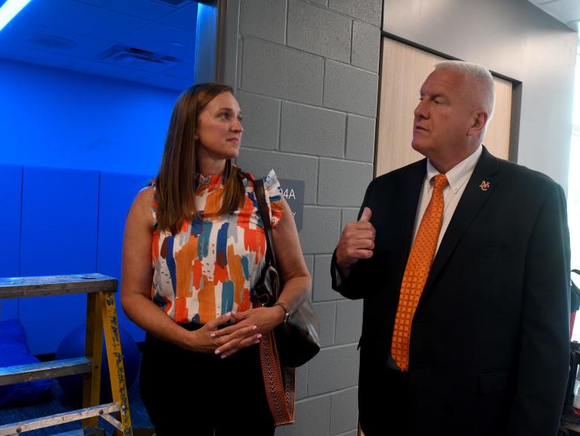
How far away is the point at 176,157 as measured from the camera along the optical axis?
5.22 ft

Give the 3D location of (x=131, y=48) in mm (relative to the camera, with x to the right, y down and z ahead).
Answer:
(-1439, -1536, 4933)

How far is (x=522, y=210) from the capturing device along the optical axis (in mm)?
1410

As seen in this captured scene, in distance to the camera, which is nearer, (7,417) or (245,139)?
(245,139)

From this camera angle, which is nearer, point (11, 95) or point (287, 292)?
point (287, 292)

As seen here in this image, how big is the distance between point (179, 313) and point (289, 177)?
3.06 feet

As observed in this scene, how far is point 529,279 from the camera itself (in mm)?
1383

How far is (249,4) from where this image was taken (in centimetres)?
211

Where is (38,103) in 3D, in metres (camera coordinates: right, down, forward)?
(-2.64, -1.20, 5.68)

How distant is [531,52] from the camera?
3647 millimetres

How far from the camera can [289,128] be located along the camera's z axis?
2.28 metres

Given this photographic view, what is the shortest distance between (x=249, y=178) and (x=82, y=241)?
3767 mm

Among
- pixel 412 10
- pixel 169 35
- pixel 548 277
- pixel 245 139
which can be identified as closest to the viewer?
pixel 548 277

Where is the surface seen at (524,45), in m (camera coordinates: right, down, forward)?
(1.51, -1.11, 3.58)

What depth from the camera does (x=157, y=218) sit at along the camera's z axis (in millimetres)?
1561

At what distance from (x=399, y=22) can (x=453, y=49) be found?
497mm

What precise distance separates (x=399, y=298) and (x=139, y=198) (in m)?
0.80

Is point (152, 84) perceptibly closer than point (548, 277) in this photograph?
No

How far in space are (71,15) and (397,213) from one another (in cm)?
352

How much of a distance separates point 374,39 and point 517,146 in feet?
4.85

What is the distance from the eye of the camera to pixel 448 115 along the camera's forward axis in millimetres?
1509

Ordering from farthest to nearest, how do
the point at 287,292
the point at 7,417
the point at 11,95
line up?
1. the point at 11,95
2. the point at 7,417
3. the point at 287,292

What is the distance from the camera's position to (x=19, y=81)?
18.2ft
